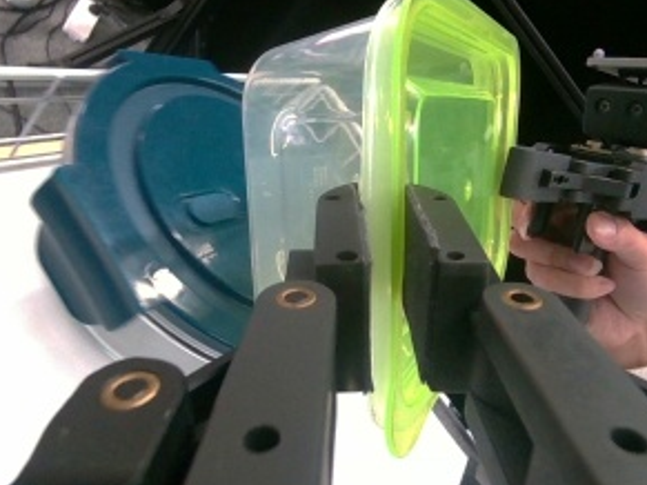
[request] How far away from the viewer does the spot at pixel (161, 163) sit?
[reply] About 6.9 inches.
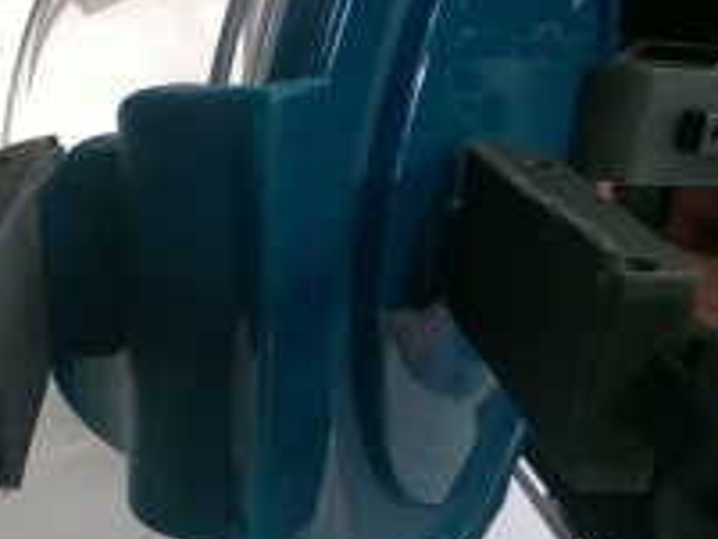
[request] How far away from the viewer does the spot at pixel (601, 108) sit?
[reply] About 6.7 inches.
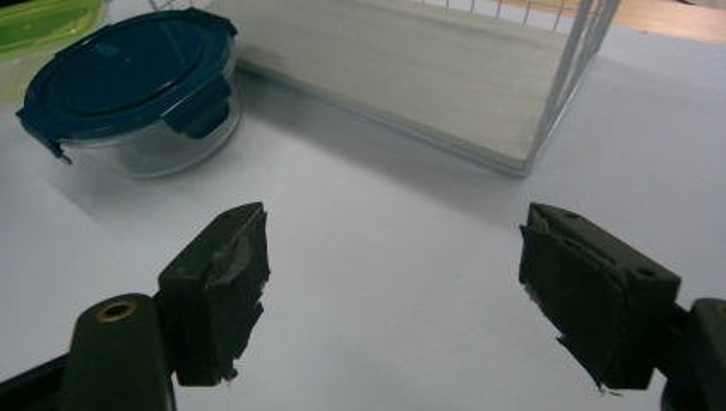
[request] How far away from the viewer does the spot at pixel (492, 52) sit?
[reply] About 12.1 inches.
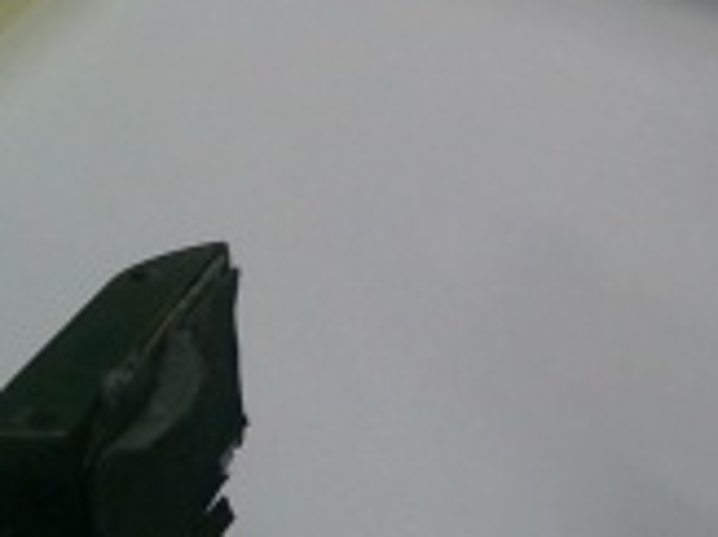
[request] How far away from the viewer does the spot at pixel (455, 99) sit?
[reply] About 9.5 inches.
